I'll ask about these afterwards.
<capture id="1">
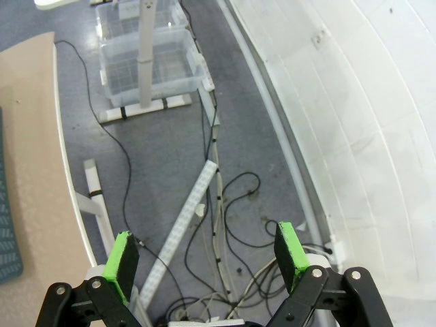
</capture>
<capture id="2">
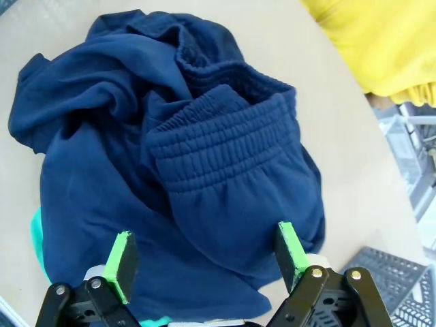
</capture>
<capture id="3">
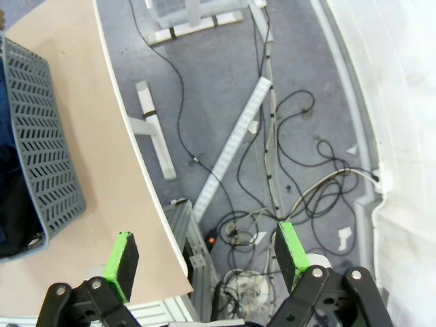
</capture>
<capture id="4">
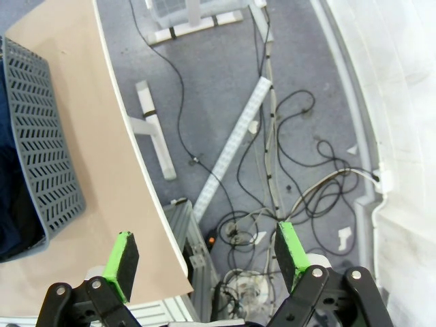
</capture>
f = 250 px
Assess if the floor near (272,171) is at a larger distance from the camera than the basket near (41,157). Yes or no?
yes
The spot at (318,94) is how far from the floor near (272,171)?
48 centimeters
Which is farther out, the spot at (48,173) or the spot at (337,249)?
the spot at (337,249)
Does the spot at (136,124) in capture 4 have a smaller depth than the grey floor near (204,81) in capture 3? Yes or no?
yes
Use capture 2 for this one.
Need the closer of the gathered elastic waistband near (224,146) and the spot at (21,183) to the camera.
the gathered elastic waistband near (224,146)
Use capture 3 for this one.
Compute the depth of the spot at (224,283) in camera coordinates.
127 centimeters
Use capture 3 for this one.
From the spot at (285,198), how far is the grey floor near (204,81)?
73 centimeters
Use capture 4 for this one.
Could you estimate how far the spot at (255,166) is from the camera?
124 centimeters
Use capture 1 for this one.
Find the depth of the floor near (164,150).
124 centimeters
